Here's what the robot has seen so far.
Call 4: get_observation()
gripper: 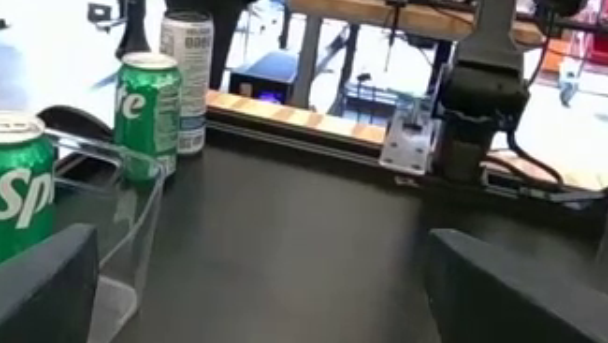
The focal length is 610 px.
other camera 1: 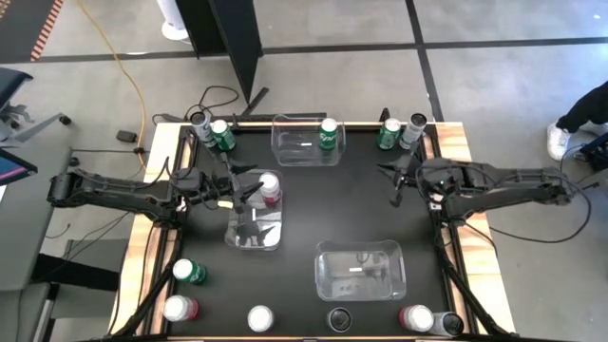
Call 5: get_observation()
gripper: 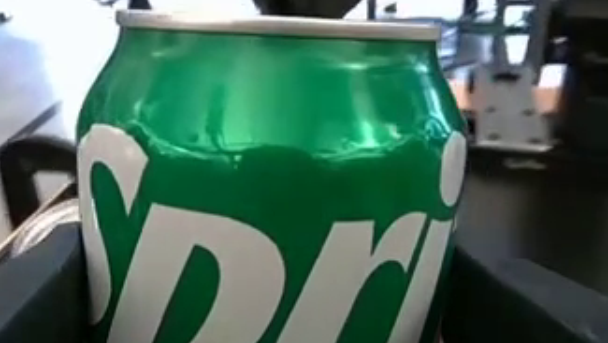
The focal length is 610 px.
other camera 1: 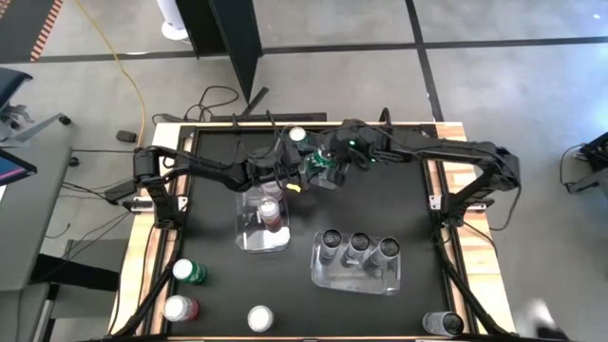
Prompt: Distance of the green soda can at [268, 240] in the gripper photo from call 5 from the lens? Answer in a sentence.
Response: The green soda can at [268, 240] in the gripper photo from call 5 appears at a camera distance of 0.077 metres.

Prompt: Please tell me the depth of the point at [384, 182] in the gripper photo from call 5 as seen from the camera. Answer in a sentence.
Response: The z-distance from the camera to the point at [384, 182] in the gripper photo from call 5 is 0.080 metres.

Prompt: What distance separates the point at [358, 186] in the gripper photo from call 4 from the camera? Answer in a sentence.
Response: Along the camera's viewing axis, the point at [358, 186] in the gripper photo from call 4 is 0.683 metres out.

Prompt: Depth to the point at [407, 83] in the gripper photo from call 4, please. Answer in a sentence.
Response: Judging by eye, the point at [407, 83] in the gripper photo from call 4 is 3.340 metres from the camera.

